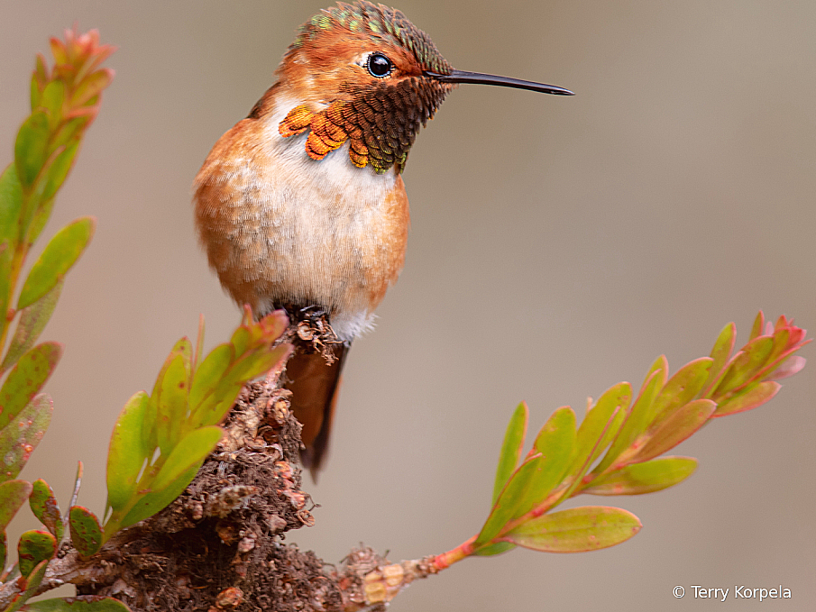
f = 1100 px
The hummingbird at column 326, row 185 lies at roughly 5.2 in from the camera.
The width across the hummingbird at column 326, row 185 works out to 1.0 in.
